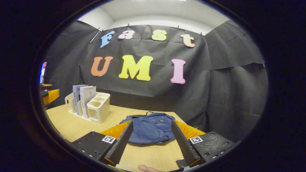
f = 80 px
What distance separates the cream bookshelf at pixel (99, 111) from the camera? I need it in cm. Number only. 36.2
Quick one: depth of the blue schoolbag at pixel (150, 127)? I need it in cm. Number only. 42.1
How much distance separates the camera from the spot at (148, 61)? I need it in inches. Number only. 30.5
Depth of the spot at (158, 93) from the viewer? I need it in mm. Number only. 775
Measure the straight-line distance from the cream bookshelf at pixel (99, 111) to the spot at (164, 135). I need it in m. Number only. 0.390
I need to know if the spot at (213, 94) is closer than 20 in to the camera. no
